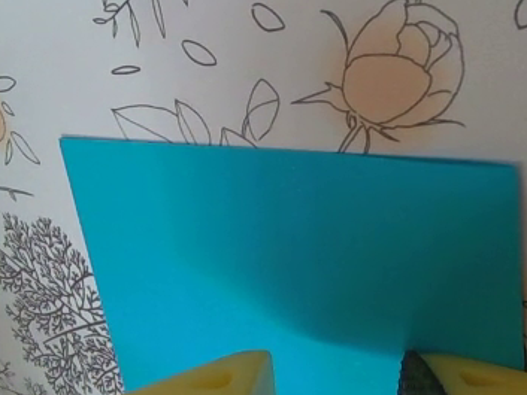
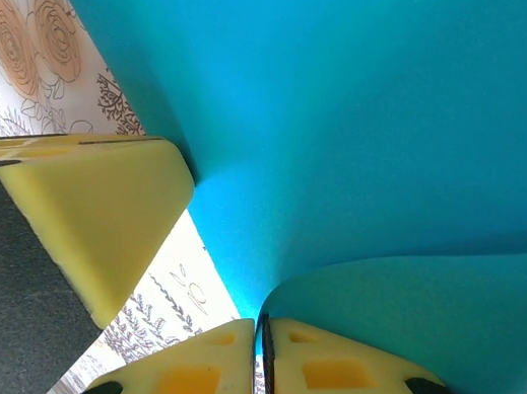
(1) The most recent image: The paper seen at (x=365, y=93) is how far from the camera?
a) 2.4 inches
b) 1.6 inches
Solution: a
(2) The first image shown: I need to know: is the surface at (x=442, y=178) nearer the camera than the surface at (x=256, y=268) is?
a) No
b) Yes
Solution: b
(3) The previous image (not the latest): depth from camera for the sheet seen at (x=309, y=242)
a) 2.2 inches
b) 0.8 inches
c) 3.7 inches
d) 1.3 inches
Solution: c
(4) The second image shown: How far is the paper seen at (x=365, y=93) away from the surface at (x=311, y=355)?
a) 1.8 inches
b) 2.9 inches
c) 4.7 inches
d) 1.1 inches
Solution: a
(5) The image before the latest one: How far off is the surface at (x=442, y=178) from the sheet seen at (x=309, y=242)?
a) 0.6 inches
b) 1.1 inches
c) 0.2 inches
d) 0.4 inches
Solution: b
